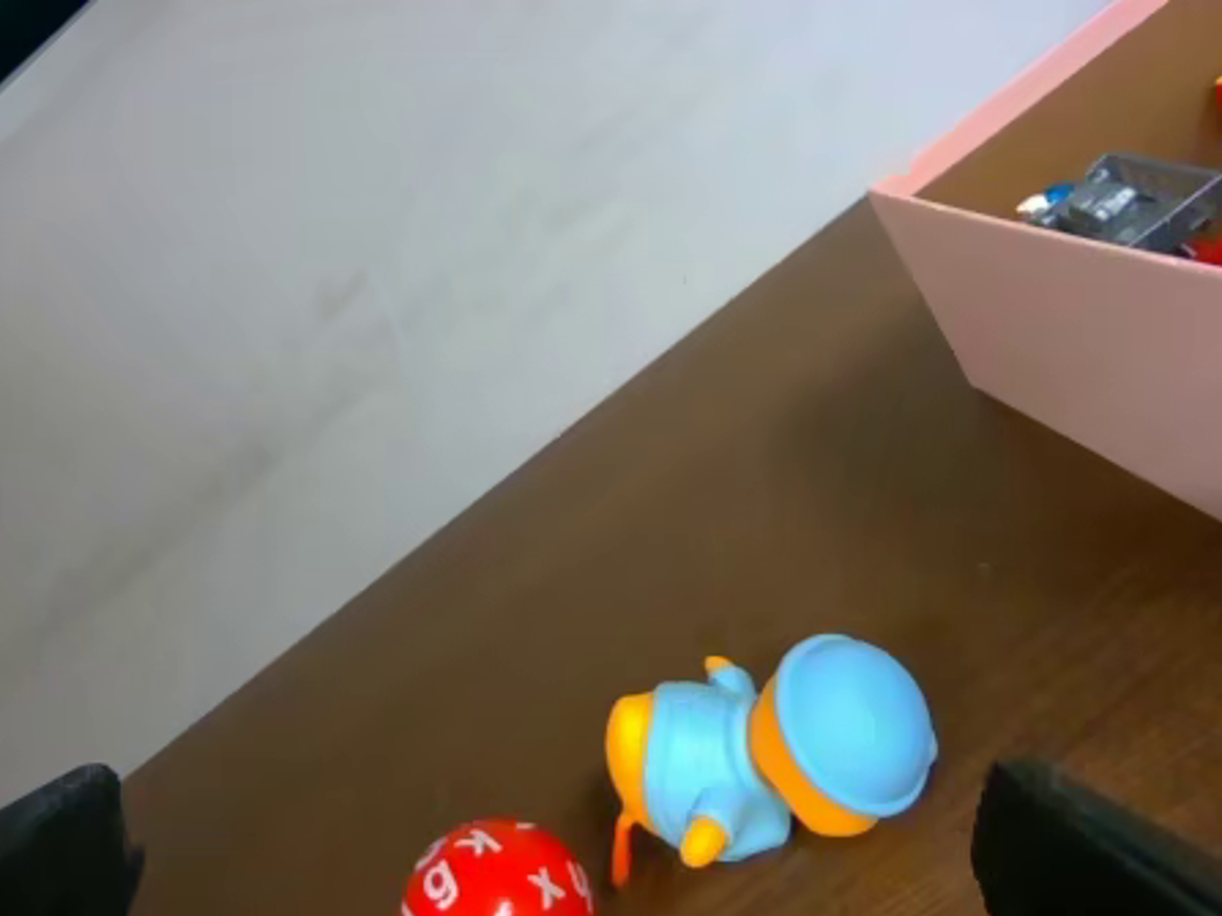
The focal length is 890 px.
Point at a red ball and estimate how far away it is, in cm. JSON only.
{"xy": [496, 900], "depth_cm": 26.5}
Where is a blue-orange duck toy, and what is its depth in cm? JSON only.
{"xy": [734, 756], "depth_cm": 27.7}
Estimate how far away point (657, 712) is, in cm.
29.1
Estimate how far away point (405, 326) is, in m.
0.592
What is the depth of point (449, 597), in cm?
56.4
